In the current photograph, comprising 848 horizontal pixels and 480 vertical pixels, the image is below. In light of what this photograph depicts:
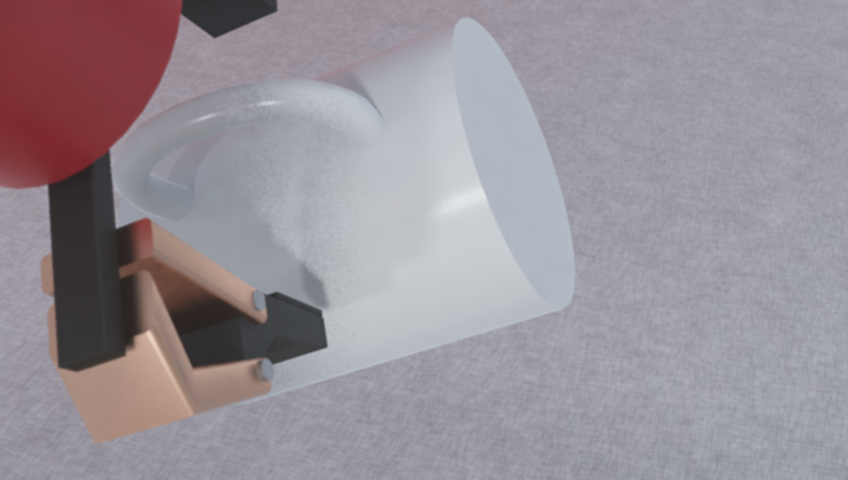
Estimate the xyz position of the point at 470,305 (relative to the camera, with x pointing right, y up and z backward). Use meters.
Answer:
(0.012, -0.017, -0.291)

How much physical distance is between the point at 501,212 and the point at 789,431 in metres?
1.347

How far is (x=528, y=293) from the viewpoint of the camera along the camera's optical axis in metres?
0.288

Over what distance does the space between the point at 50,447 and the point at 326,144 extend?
52.20 inches

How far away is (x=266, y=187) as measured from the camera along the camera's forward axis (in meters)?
0.293

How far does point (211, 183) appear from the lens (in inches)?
11.84

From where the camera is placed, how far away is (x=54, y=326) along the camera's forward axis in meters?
0.210

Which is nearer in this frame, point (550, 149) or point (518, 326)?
point (518, 326)

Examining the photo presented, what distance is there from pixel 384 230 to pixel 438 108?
0.033m

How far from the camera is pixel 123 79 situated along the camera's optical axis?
19.7 centimetres

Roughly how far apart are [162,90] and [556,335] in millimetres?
1197

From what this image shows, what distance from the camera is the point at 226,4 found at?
0.954 feet

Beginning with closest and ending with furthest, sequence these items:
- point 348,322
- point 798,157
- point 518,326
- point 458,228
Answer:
point 458,228, point 348,322, point 518,326, point 798,157

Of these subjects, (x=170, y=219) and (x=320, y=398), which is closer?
(x=170, y=219)

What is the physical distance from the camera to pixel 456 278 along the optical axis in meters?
0.284

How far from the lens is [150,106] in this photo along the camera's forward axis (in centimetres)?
240.8

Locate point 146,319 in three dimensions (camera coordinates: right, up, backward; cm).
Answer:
(-5.0, -1.4, -20.2)

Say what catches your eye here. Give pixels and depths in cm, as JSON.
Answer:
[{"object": "mug", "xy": [367, 199], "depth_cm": 28.1}]
